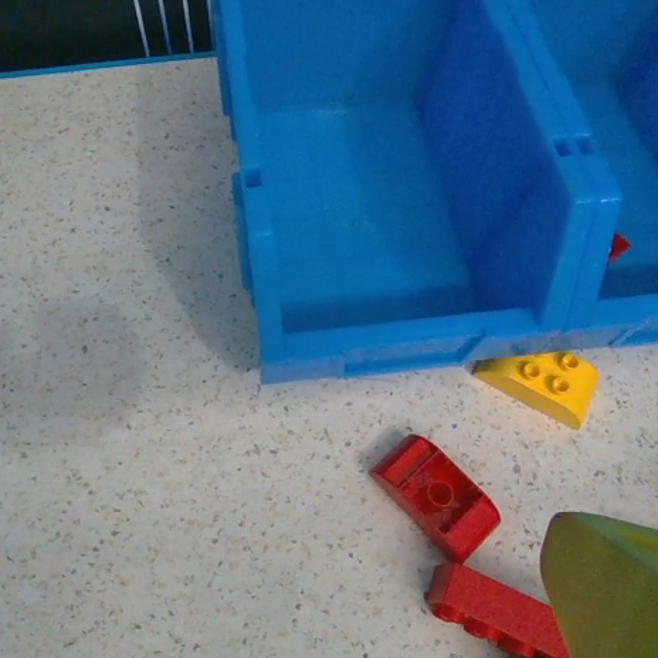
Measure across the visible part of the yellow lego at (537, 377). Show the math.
Actual size ≈ 3.2 cm
Opposite edges: (524, 403), (550, 353)
Apparent size = √((550 − 524)² + (403 − 353)²) = 56 px
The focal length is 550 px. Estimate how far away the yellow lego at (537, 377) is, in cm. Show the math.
Depth = focal length × actual size / apparent size = 550 × 3.2 / 56 = 31.4 cm
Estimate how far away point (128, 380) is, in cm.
32.5
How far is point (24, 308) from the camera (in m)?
0.347
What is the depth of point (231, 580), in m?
0.279
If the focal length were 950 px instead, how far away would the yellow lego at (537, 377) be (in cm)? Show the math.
Depth = focal length × actual size / apparent size = 950 × 3.2 / 56 = 54.3 cm
